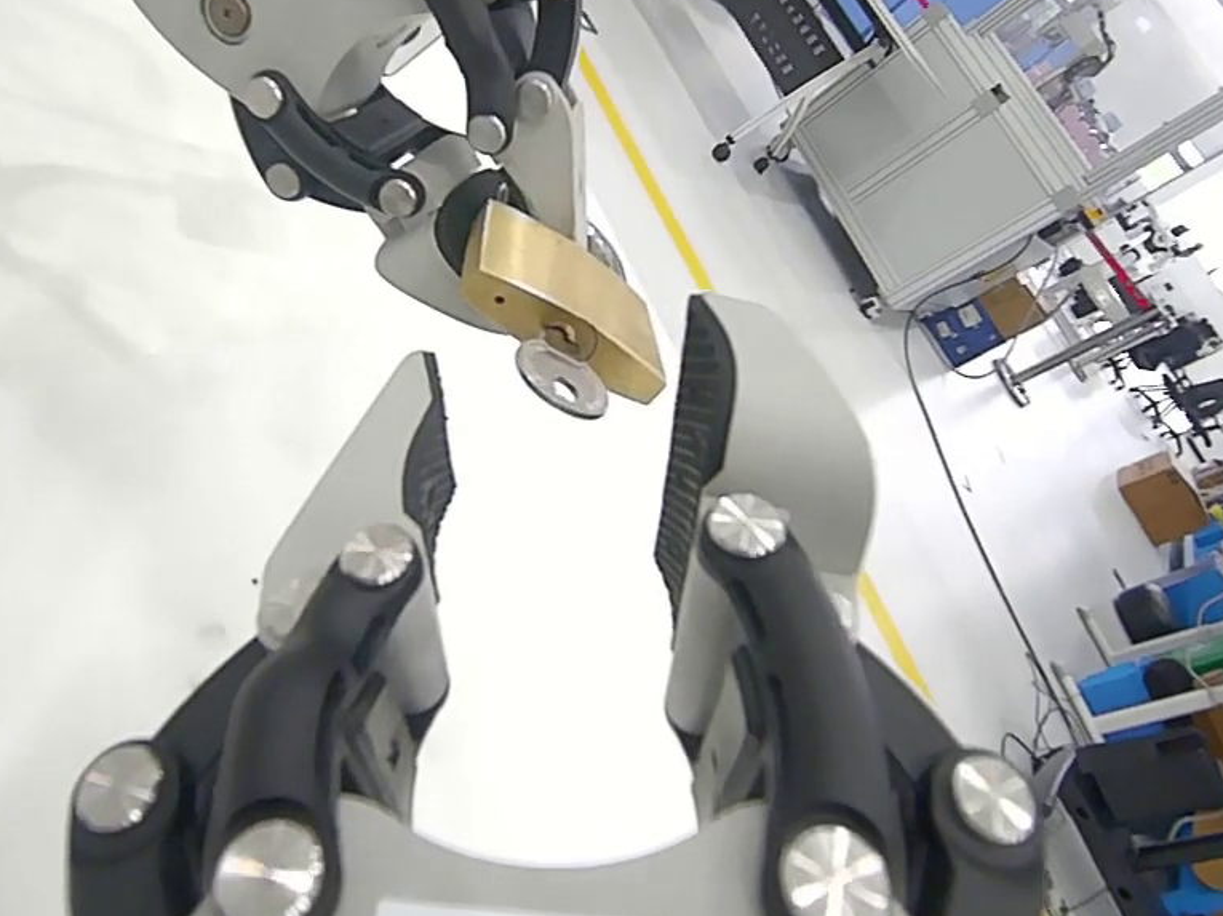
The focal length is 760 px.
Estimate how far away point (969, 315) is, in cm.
322.1
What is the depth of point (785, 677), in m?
0.071
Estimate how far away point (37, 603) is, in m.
0.205
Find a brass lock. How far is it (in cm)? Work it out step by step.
Location: (529, 277)
Edges: (466, 245), (659, 355)
Apparent size = sqrt((659 - 466)^2 + (355 - 245)^2) = 222 px
Real size: about 4.7 cm
Distance = focal length * real size / apparent size = 760 * 4.7 / 222 = 16.1 cm
